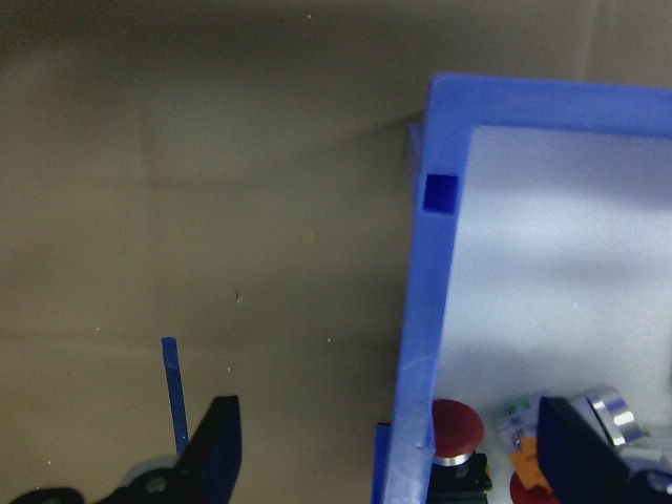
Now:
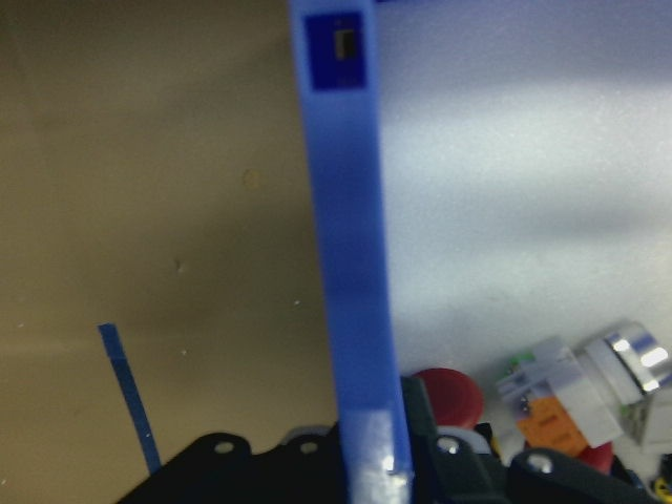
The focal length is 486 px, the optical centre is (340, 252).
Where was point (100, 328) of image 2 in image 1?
[163, 340]
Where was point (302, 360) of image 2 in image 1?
[331, 387]
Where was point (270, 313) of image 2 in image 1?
[310, 344]
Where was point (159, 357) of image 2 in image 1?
[208, 370]
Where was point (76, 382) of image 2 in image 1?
[131, 383]
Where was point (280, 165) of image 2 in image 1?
[339, 226]
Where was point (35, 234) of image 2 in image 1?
[124, 255]
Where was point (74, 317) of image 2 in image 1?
[141, 328]
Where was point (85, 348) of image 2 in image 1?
[146, 355]
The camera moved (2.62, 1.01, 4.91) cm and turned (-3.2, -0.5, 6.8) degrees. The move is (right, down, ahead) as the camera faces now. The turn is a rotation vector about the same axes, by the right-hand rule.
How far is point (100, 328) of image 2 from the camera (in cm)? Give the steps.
Match in image 1: (163, 340)
Lens distortion: small
With the camera's turn undone = (163, 340) rotated by (3.2, 0.5, -6.8) degrees = (179, 332)
Disparity in x = 179 - 100 = 79 px
Pixels from centre = 179 - 340 = -161 px
Depth = (focal length * move right - pixels from centre * move ahead) / disparity = (486 * 2.62 - (-161) * 4.91) / 79 = (1273.32 - (-790.51)) / 79 = 2063.83 / 79 = 26.1 cm
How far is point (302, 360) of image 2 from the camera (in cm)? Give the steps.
Match in image 1: (331, 387)
Lens distortion: small
With the camera's turn undone = (331, 387) rotated by (3.2, 0.5, -6.8) degrees = (350, 358)
Disparity in x = 350 - 302 = 48 px
Pixels from centre = 350 - 340 = 10 px
Depth = (focal length * move right - pixels from centre * move ahead) / disparity = (486 * 2.62 - 10 * 4.91) / 48 = (1273.32 - 49.1) / 48 = 1224.22 / 48 = 25.5 cm
